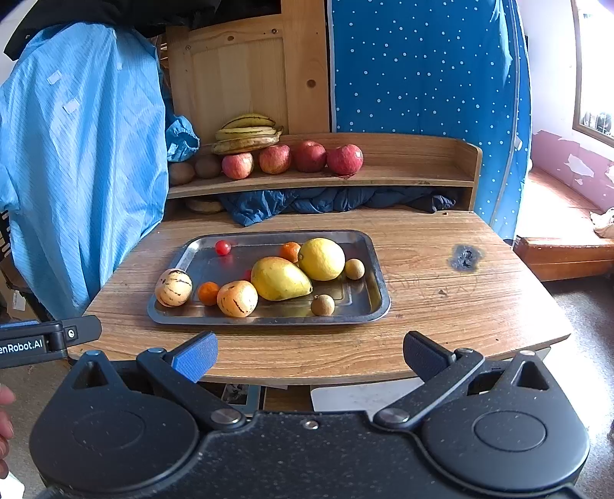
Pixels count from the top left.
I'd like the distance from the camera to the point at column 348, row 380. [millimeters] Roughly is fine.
265 mm

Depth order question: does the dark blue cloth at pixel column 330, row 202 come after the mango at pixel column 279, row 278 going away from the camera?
Yep

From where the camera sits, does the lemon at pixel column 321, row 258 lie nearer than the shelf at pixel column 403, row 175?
Yep

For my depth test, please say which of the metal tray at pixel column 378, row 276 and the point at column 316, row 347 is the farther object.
The metal tray at pixel column 378, row 276

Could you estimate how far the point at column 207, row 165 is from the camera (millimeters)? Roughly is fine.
553 mm

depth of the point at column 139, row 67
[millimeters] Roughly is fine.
407 mm

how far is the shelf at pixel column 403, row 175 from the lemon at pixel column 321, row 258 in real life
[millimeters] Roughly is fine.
303 mm

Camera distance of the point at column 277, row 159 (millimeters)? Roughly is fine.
532 mm

